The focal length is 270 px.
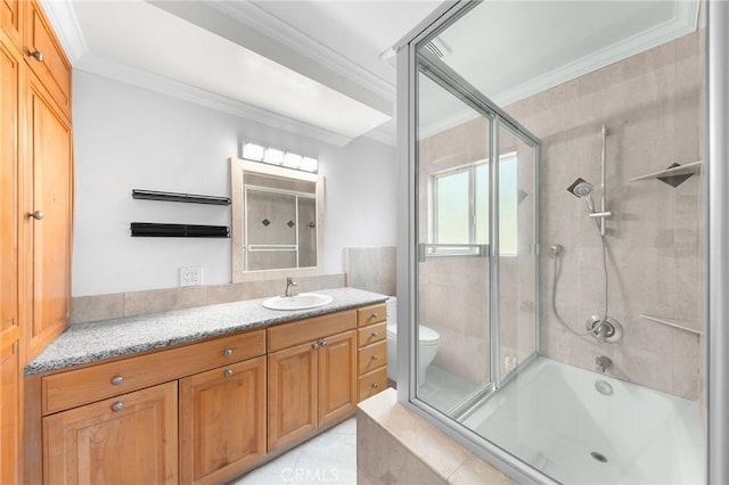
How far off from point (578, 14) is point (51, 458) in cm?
299

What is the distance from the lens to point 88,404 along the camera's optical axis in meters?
1.10

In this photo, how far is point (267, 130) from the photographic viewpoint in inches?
84.9

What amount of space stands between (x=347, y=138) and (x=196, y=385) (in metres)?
2.17

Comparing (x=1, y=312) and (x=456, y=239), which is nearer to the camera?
(x=1, y=312)

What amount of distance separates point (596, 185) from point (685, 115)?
55cm

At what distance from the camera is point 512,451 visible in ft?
2.59

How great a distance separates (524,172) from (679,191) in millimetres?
693

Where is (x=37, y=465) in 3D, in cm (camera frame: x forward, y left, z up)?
(101, 121, -82)

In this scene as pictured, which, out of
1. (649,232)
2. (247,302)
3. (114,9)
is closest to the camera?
(114,9)

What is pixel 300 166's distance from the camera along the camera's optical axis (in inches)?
90.4

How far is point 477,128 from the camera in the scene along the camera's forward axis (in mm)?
1679

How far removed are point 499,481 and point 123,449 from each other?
1.48 meters

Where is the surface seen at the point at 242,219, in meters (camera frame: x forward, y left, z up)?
(2.02, 0.90, 0.17)

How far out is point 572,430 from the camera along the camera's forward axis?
56.2 inches

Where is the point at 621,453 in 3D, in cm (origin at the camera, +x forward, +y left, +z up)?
(132, -123, -102)

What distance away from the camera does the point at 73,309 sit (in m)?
1.47

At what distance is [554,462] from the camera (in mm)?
1018

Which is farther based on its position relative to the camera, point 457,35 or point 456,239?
point 456,239

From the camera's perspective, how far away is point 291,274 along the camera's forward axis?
2262 mm

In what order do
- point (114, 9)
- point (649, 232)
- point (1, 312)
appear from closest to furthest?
point (1, 312) → point (114, 9) → point (649, 232)

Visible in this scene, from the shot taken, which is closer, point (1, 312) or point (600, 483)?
point (1, 312)

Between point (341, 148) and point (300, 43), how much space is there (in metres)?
1.04
